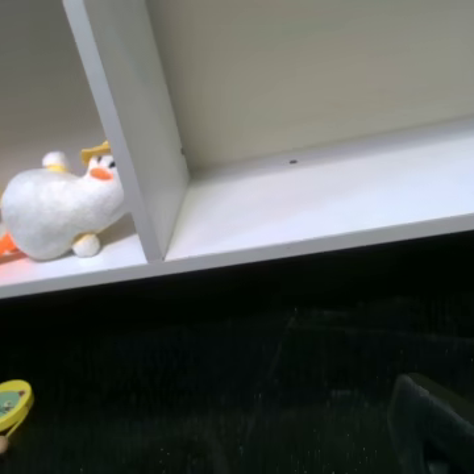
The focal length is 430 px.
Q: If I draw an arrow from the white goose plush @ (61, 206) to the gripper, does it point right or left?
A: Right.
Q: With x increasing rightward, is the step dx from the white goose plush @ (61, 206) to the image centre positive?
A: Yes.
